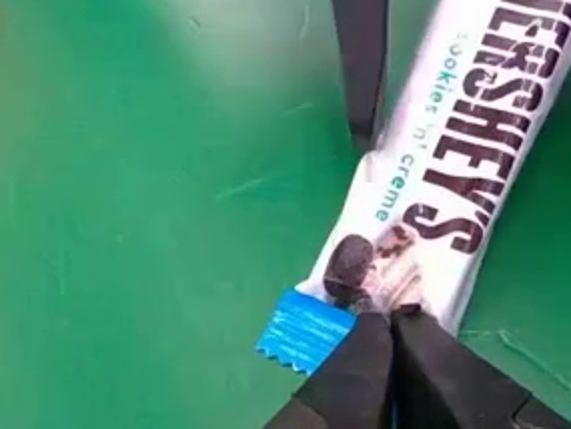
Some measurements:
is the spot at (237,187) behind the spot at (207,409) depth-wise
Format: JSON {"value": true}
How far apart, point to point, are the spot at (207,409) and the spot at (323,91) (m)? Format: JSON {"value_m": 0.070}
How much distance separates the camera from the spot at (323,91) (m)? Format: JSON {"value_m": 0.136}
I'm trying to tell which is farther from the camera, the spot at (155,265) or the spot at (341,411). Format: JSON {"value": "spot at (155,265)"}
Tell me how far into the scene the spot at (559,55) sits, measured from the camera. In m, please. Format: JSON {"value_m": 0.110}
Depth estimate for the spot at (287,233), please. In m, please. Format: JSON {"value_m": 0.116}
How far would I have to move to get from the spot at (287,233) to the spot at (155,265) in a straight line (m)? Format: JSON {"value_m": 0.024}
